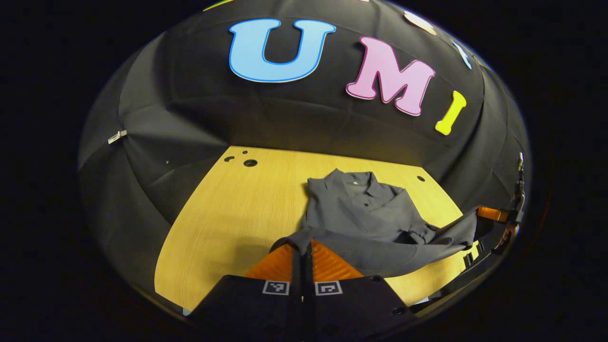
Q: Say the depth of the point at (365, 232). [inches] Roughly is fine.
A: approx. 13 in
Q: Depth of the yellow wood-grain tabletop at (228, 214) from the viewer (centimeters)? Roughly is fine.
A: approx. 35 cm
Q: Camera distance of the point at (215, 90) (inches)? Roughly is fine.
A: approx. 15 in
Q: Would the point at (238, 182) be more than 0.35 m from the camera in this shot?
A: yes
